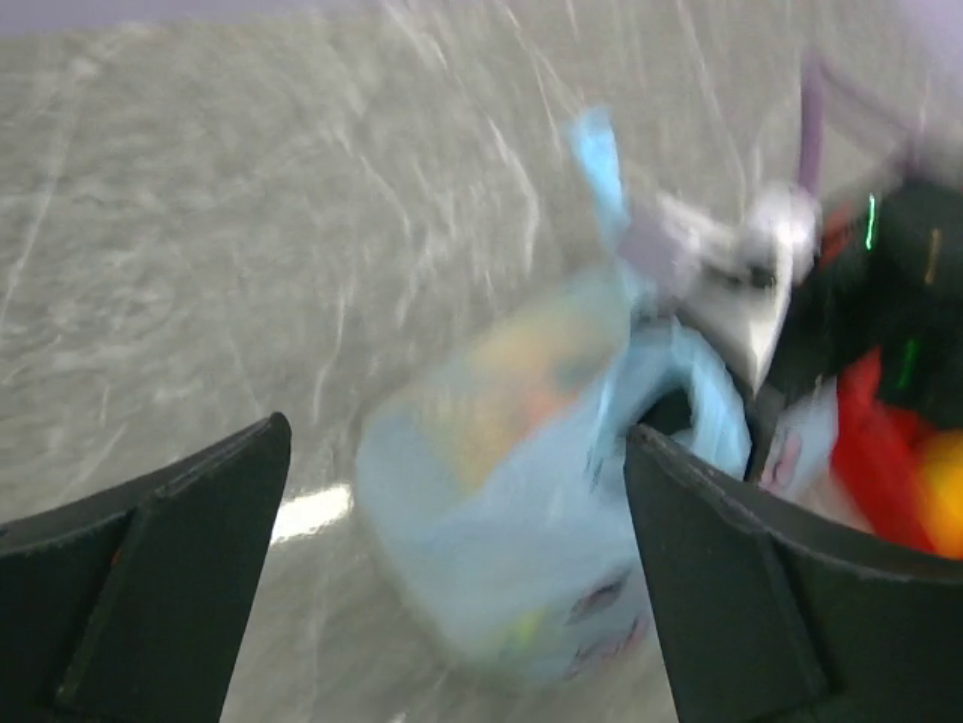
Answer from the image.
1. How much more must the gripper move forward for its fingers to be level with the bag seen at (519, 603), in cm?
2.2 centimeters
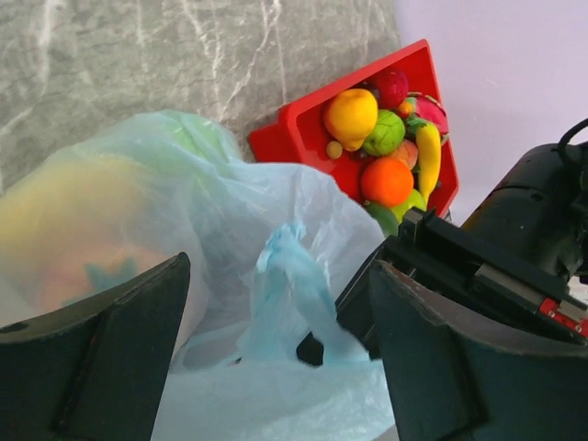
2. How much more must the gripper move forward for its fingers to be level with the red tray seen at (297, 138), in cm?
20.1 centimeters
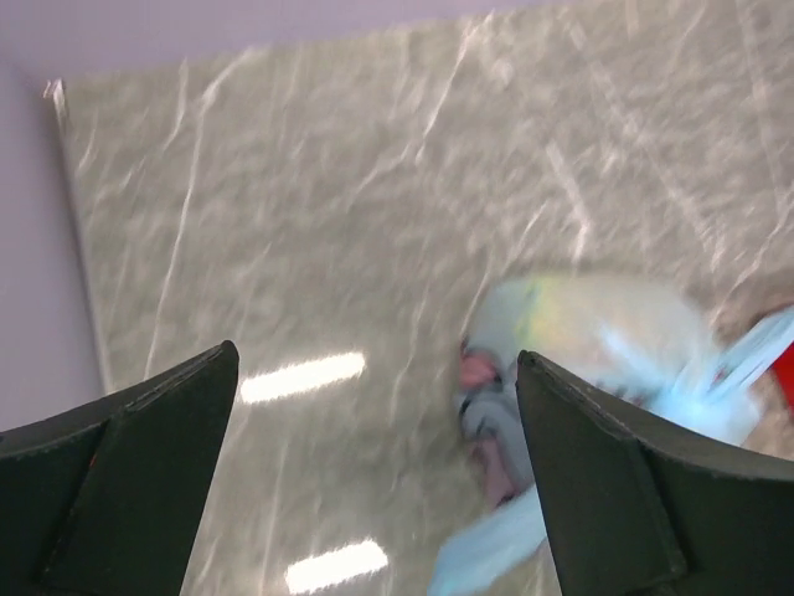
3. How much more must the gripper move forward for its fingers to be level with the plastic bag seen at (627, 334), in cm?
11.3 centimeters
